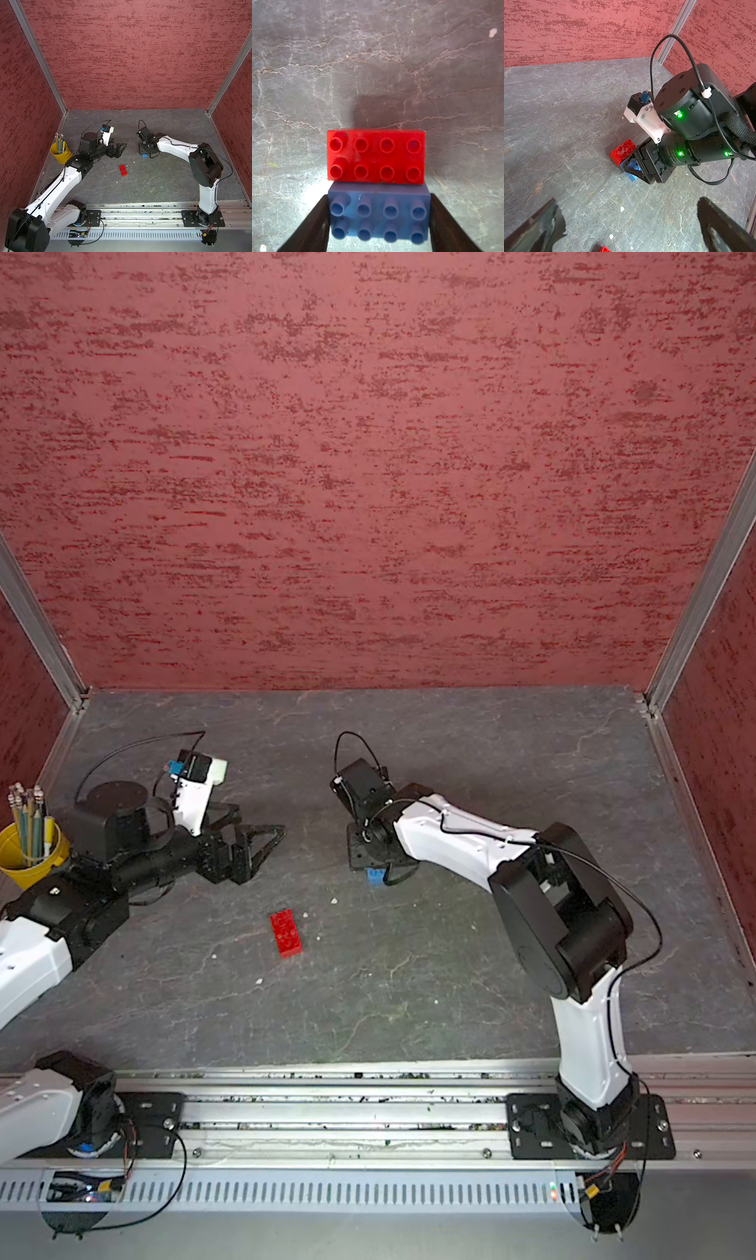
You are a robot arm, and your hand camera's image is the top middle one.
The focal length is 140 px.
Camera distance of the red brick seen at (375, 156)?
0.089 m
Estimate the physical length of the red brick seen at (375, 156) from the picture.
0.063 m
